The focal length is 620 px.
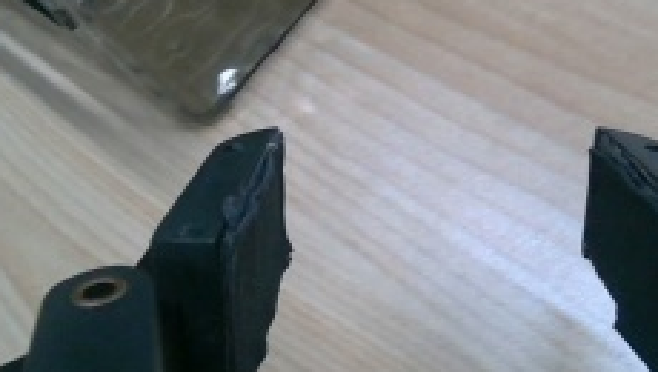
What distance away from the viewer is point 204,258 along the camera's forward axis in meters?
0.072

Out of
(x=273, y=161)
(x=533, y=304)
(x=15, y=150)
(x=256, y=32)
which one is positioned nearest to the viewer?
(x=273, y=161)

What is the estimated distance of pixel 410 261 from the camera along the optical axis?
6.39 inches

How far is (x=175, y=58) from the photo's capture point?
0.579 ft

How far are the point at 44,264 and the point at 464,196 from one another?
0.413 ft

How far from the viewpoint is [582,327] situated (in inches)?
5.66

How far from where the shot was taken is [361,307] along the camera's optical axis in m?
0.161

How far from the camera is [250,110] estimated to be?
19.7 cm

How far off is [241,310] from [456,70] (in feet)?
0.410

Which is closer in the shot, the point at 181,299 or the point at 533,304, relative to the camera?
the point at 181,299

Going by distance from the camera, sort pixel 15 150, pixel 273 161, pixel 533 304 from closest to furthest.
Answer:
pixel 273 161 → pixel 533 304 → pixel 15 150

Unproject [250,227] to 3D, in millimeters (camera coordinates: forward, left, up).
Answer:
(80, 10, -5)

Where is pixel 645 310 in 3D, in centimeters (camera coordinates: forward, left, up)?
(8.1, -4.2, -1.7)

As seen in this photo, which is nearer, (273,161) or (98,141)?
(273,161)

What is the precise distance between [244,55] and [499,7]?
8.1 centimetres

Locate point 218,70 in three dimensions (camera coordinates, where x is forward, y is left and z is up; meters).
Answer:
(0.190, 0.033, 0.035)

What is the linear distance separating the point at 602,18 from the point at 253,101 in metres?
0.109

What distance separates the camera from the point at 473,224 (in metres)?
0.161

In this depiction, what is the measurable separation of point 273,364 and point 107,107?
107 millimetres

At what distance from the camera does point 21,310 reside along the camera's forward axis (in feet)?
0.622

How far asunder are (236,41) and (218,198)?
0.386 ft

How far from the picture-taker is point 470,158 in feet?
0.554

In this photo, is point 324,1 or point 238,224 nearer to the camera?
point 238,224
